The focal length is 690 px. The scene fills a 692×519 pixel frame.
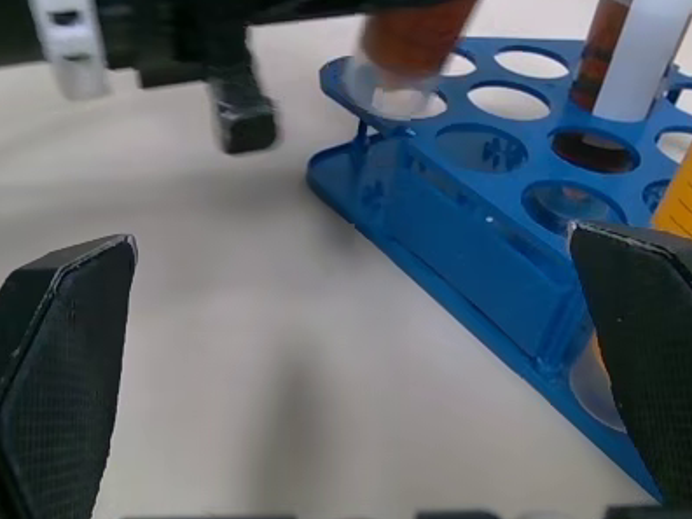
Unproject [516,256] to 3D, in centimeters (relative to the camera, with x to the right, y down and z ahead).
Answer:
(4.5, -0.1, 18.6)

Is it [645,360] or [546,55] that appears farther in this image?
[546,55]

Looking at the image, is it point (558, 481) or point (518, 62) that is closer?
point (558, 481)

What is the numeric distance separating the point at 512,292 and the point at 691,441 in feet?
0.372

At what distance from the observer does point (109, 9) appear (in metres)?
0.136

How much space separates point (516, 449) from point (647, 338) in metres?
0.102

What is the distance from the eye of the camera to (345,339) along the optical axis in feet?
0.660

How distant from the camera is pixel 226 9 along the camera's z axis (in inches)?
5.46

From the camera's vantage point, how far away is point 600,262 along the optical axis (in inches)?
3.93

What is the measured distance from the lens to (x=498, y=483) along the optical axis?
17.3 centimetres

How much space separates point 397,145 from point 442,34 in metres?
0.036

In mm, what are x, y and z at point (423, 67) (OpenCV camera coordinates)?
(23, -56, 203)

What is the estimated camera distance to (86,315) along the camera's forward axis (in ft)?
0.266

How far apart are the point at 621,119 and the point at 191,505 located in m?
0.177

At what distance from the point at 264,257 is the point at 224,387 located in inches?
2.12

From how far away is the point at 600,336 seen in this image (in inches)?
3.97

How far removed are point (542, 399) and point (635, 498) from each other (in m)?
0.033

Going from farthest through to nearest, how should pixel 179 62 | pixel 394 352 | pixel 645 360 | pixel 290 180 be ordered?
pixel 290 180 → pixel 394 352 → pixel 179 62 → pixel 645 360

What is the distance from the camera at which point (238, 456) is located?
6.57 inches

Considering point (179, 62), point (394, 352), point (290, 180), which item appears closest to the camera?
point (179, 62)

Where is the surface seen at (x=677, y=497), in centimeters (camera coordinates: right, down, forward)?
(3.7, 2.7, 8.0)

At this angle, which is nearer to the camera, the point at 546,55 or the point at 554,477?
the point at 554,477

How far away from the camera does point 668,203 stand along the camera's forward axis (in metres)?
0.166
